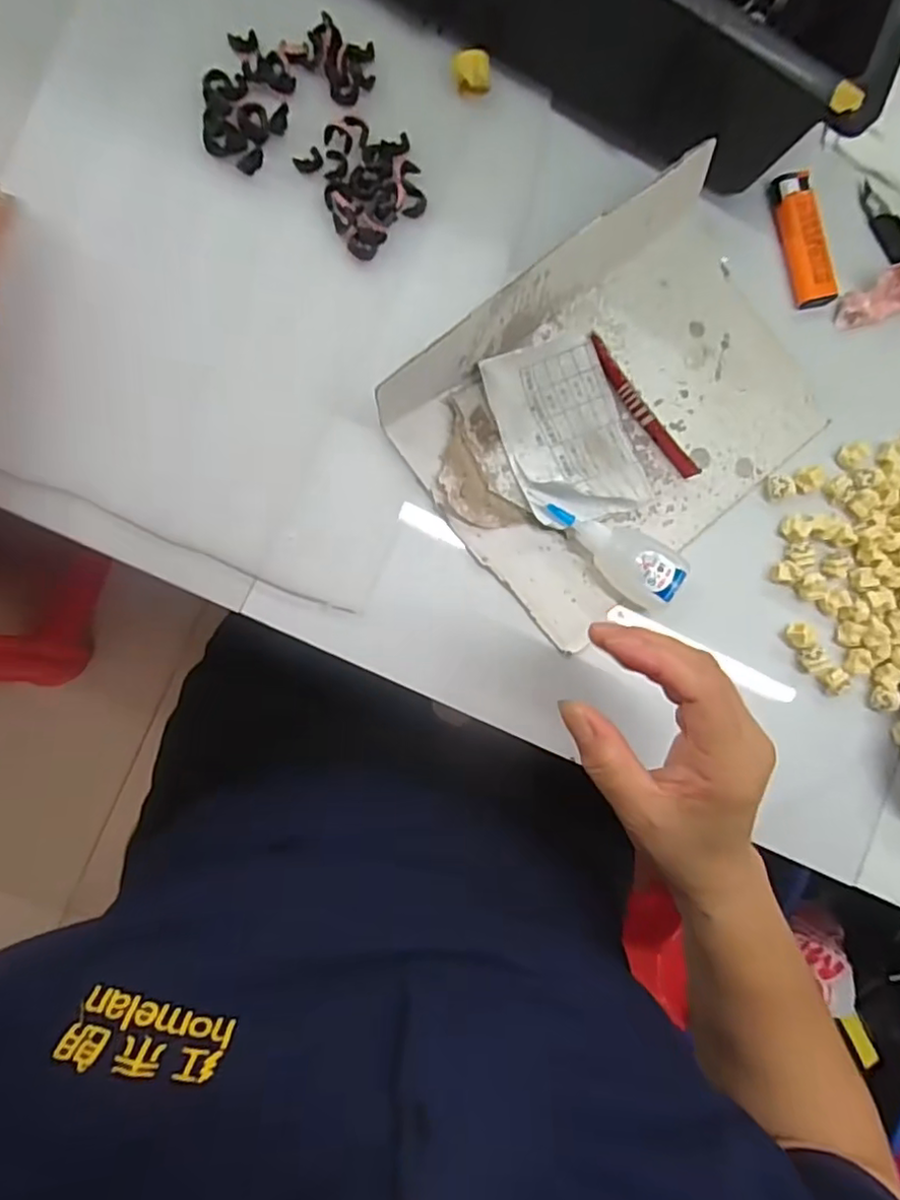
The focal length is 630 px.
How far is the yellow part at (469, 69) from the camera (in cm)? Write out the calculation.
Opposite edges: (471, 48), (471, 96)
True size: about 2.7 cm
Size in the image = 96 - 48 = 48 px
Depth = focal length * true size / size in the image = 630 * 2.7 / 48 = 35.4 cm
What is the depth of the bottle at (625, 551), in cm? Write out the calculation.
Opposite edges: (549, 503), (657, 610)
True size: about 8.6 cm
Size in the image = sqrt((657 - 549)^2 + (610 - 503)^2) = 152 px
Depth = focal length * true size / size in the image = 630 * 8.6 / 152 = 35.6 cm
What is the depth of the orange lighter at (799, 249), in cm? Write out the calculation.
Opposite edges: (785, 173), (818, 308)
True size: about 8.6 cm
Size in the image = sqrt((818 - 785)^2 + (308 - 173)^2) = 139 px
Depth = focal length * true size / size in the image = 630 * 8.6 / 139 = 39.0 cm
